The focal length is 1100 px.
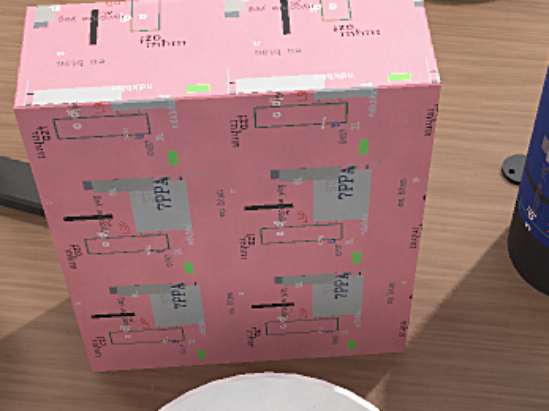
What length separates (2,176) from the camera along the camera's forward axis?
66.1cm

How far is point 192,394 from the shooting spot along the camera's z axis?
1.729ft

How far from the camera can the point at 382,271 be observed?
530 millimetres

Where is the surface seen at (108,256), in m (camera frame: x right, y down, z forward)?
(-0.077, 0.024, 0.508)

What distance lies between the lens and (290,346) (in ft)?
1.906

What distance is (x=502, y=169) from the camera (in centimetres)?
66.8

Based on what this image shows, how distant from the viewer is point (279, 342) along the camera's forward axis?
22.70 inches

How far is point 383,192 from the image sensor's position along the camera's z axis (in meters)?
0.482

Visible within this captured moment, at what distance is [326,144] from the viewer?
0.455 m

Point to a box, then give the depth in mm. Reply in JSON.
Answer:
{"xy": [233, 169], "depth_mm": 465}
